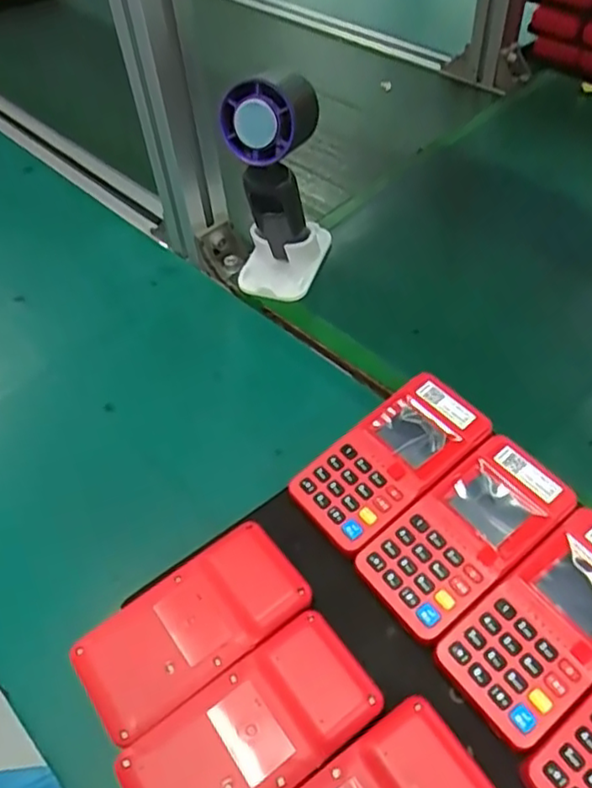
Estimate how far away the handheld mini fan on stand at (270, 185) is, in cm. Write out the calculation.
Opposite edges: (266, 76), (288, 302)
Actual size ≈ 17.6 cm
Size in the image = sqrt((288 - 266)^2 + (302 - 76)^2) = 227 px
Focal length ≈ 630 px
Distance from the camera = focal length * actual size / size in the image = 630 * 17.6 / 227 = 48.8 cm
